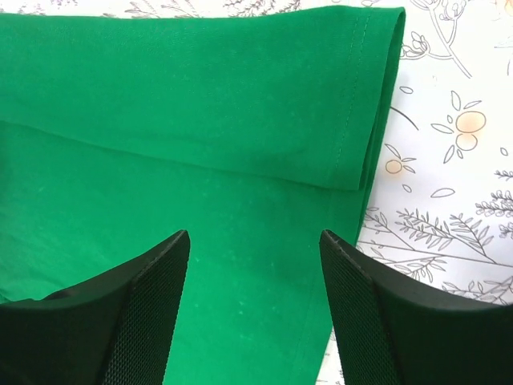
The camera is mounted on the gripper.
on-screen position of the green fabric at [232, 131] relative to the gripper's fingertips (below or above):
Above
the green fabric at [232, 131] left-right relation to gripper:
Left
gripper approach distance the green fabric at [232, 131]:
0.09 metres
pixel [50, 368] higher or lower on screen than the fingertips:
Lower
